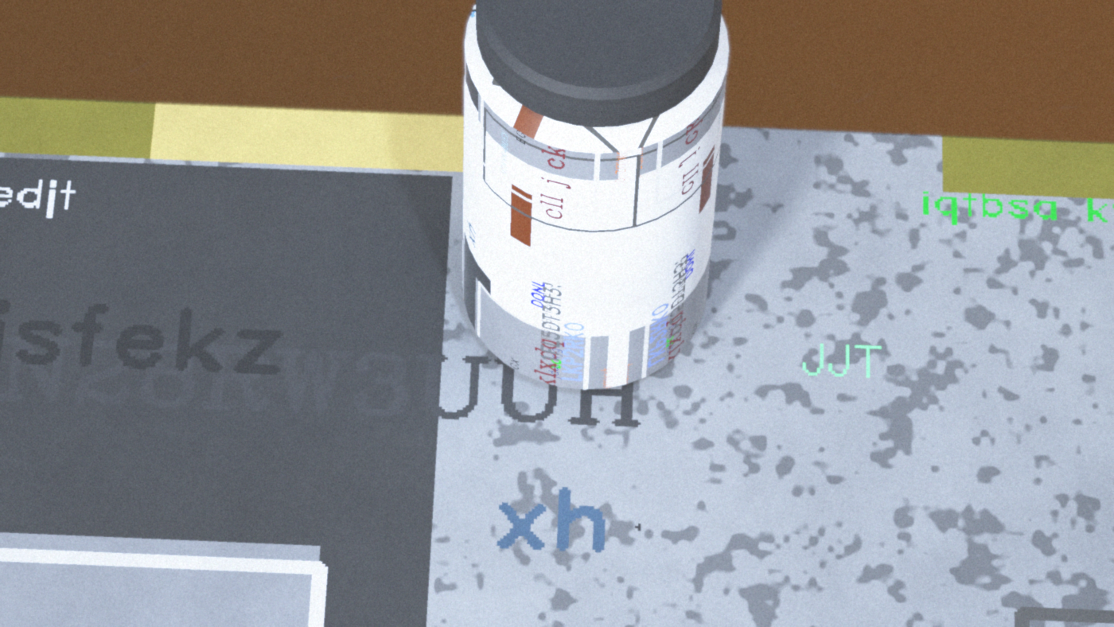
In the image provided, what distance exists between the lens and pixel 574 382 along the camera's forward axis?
1181 mm

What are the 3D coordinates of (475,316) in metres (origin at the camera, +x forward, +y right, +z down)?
(1.187, -0.021, 0.001)

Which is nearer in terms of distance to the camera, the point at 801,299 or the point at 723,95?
the point at 723,95

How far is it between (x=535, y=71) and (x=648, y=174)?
0.043 meters

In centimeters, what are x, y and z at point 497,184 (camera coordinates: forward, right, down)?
(112.5, -1.5, -3.1)

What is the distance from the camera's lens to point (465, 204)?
1.160 meters

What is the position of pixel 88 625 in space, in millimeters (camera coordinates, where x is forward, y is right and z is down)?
(1149, -117, 78)

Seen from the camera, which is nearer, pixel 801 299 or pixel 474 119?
pixel 474 119

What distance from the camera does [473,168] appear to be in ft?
3.725

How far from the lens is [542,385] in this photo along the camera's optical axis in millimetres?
1191

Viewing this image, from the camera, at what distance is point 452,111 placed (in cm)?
208.7

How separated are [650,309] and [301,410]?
9.7cm

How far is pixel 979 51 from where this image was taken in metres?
2.112

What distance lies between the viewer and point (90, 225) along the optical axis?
3.988 ft

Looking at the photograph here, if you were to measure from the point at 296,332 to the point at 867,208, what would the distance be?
0.156m

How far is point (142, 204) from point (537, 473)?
133 millimetres

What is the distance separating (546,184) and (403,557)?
11.2 centimetres

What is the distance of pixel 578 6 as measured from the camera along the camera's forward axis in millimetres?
1095

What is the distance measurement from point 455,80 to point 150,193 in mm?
880

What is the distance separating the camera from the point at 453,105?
208.9 cm
